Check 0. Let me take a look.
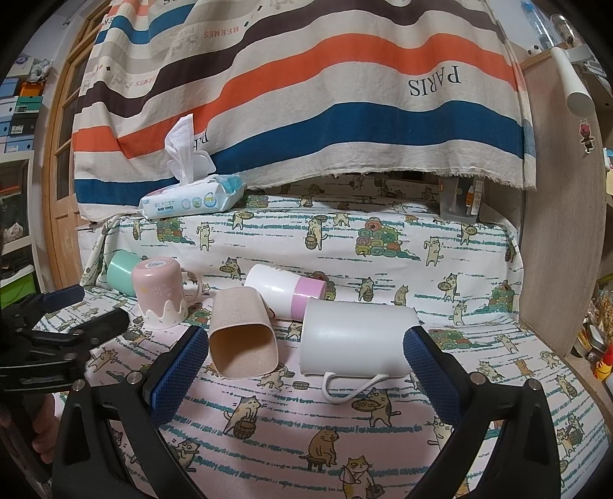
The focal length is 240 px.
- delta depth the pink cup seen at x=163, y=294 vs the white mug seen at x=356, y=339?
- ~91 mm
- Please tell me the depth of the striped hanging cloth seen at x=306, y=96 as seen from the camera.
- ~335 mm
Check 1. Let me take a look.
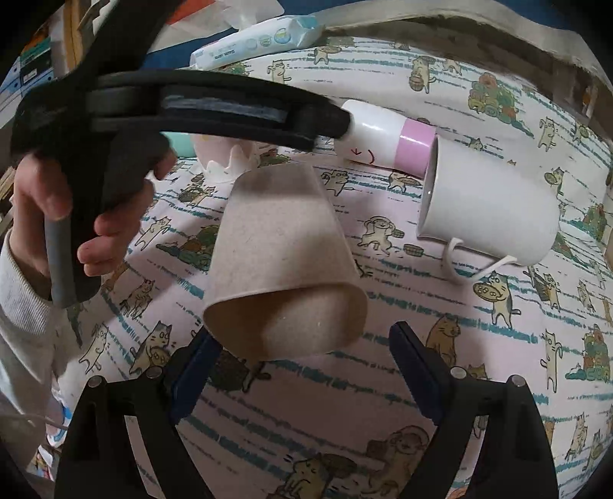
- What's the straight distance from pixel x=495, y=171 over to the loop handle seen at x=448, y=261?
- ~74 mm
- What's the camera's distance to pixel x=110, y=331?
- ~142 mm
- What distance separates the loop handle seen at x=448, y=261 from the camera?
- ~145 mm
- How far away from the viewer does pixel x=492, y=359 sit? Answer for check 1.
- ~104 mm
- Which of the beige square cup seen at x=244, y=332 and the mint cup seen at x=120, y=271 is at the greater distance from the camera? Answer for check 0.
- the mint cup
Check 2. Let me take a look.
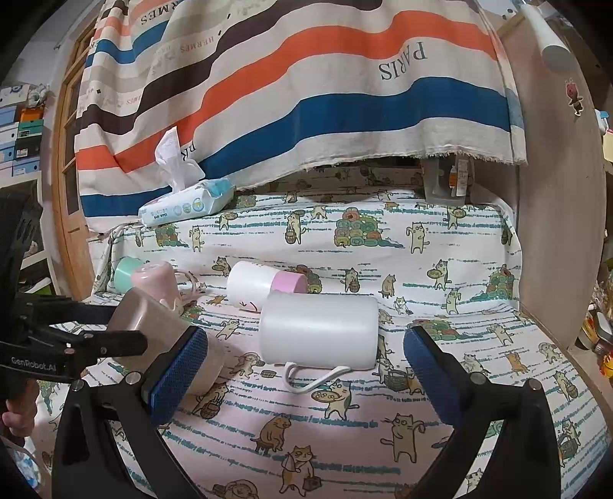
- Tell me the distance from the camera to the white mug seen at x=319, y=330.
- ~205 mm
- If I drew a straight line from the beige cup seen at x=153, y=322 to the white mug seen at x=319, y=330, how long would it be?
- ~142 mm
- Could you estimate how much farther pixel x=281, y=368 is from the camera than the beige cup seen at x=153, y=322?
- ~91 mm
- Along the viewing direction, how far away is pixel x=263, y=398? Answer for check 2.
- ~198 mm
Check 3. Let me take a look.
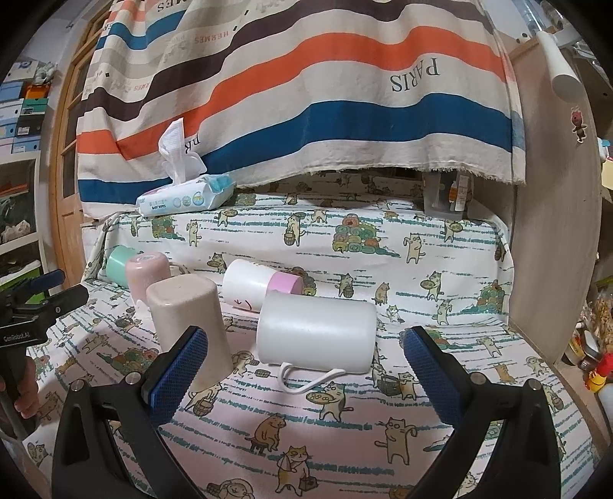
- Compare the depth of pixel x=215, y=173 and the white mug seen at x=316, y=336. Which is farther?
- pixel x=215, y=173
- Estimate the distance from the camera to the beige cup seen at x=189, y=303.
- ~178 mm
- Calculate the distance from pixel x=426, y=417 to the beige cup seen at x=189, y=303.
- ~235 mm
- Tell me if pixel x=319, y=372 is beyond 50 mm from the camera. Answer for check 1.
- yes
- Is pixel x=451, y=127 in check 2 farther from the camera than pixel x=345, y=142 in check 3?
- no
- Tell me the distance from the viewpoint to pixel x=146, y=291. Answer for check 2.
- ~307 mm
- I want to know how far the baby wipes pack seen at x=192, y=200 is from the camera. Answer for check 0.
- ~377 mm
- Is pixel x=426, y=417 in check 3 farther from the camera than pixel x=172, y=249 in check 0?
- no
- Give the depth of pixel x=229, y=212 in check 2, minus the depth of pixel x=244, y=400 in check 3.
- 226 mm
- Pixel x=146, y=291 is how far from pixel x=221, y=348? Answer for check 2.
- ~197 mm
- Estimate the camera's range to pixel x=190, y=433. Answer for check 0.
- ~142 mm
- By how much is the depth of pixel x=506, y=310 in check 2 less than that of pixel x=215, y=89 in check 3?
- 93 mm
